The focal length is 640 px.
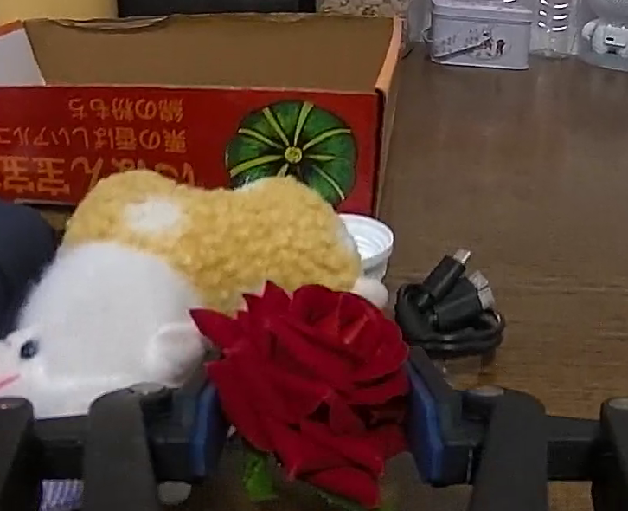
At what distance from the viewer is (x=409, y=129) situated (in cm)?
44.6

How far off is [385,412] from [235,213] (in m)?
0.103

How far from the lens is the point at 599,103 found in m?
0.527

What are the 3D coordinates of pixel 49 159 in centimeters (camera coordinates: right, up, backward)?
(-13.3, 4.6, -30.1)

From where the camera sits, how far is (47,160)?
30.1 centimetres

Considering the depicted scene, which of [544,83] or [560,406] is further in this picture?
[544,83]

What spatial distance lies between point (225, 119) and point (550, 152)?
24.4 centimetres

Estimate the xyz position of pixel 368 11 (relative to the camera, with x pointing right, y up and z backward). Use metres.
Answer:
(0.057, 0.250, -0.629)

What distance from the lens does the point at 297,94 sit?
0.266m

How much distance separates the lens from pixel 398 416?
119mm

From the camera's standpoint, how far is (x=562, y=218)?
0.322 m

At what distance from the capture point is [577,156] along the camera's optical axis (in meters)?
0.406

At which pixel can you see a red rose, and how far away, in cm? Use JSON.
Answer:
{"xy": [317, 386], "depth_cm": 11.8}

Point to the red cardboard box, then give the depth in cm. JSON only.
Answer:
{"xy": [109, 148], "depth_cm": 29.2}

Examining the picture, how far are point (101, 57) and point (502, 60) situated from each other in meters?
0.397

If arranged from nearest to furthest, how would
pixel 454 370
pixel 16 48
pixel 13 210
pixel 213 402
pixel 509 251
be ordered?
pixel 213 402, pixel 454 370, pixel 13 210, pixel 509 251, pixel 16 48

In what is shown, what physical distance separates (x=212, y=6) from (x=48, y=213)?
42.7 centimetres

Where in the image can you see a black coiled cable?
(451, 317)

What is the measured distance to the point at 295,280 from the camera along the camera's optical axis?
20.3cm

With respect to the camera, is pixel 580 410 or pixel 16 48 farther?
pixel 16 48

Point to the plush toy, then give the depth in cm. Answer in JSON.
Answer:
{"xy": [178, 278], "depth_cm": 18.2}
